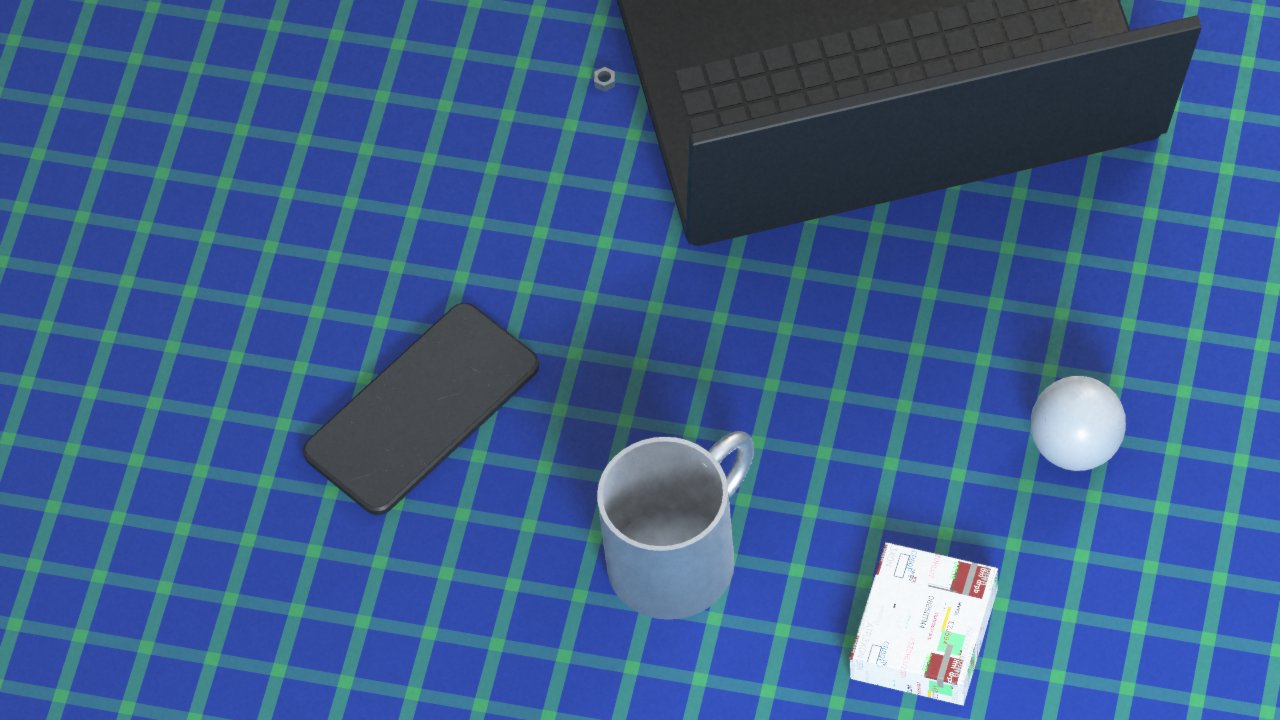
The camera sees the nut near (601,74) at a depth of 3.02 m.
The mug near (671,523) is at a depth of 2.85 m.
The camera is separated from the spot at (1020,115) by 2.86 m.
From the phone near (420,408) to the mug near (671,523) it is 0.17 m.
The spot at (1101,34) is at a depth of 3.00 m.
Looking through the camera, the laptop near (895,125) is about 2.82 m away.
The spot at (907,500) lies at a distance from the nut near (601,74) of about 0.37 m.
